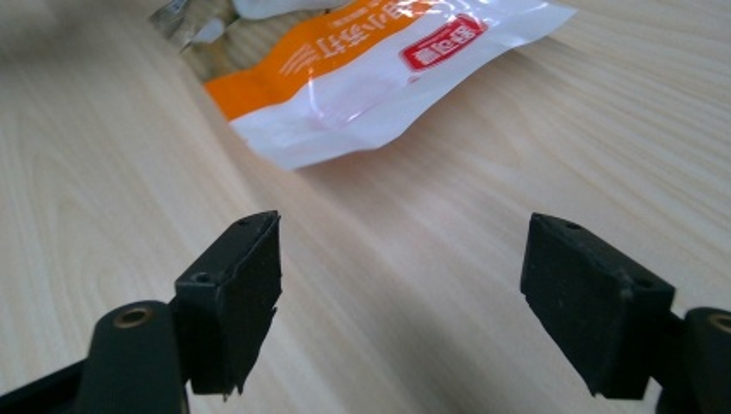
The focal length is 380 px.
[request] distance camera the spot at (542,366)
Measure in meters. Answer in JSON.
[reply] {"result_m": 0.126}
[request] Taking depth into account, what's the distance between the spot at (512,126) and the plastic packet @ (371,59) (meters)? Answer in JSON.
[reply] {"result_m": 0.075}
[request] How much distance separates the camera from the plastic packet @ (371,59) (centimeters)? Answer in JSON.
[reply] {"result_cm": 18.2}
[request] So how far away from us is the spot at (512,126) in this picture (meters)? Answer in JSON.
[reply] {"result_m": 0.174}
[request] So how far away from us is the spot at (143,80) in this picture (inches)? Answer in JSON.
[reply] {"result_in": 8.9}
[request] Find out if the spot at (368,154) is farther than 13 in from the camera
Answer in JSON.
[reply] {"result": false}
